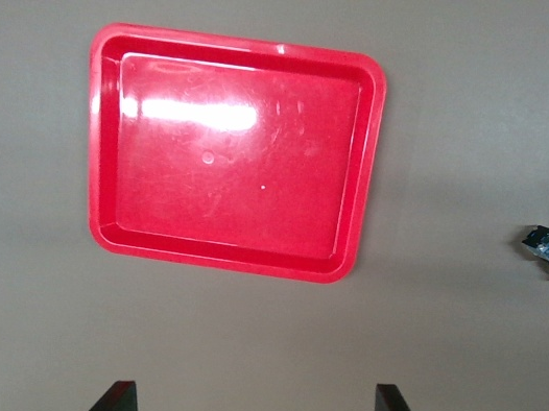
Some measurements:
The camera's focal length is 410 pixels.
**Wider than 0.16 metres? I mean the red tray near (237, 167). (yes/no)**
Yes.

**What's the z-distance of the red tray near (237, 167) from the camera, in meters? No need to be exact.**
About 0.50 metres.

